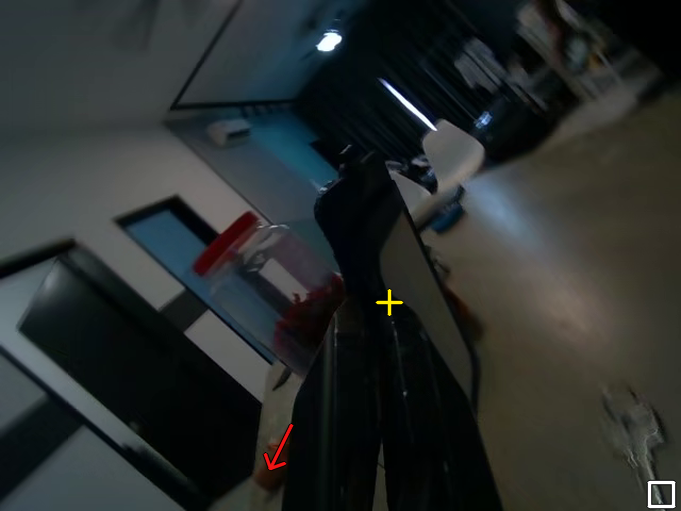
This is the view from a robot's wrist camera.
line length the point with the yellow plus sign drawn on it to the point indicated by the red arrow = 56.1 centimeters.
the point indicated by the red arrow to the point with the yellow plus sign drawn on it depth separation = 47.6 centimeters.
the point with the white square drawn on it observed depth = 18.3 centimeters.
